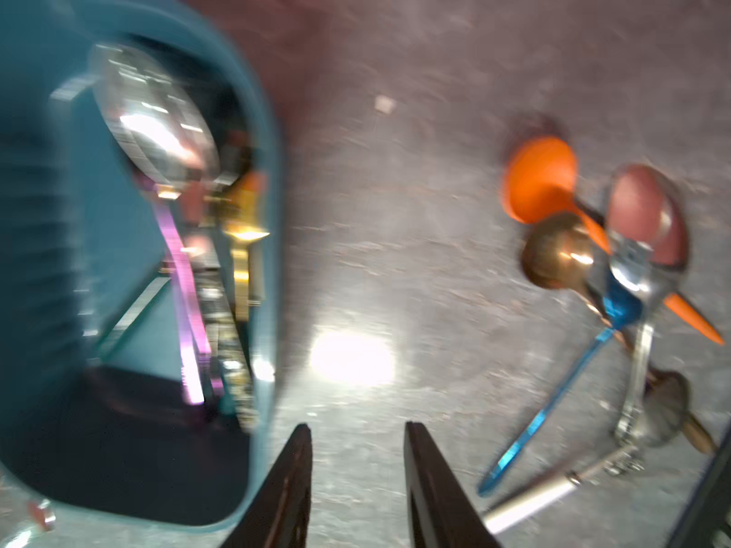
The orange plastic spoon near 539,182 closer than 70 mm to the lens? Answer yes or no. No
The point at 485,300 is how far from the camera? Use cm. 20.0
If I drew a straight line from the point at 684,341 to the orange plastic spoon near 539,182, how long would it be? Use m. 0.142
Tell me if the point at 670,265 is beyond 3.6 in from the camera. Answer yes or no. Yes
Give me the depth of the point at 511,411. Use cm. 22.2
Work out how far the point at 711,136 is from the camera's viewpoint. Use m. 0.169
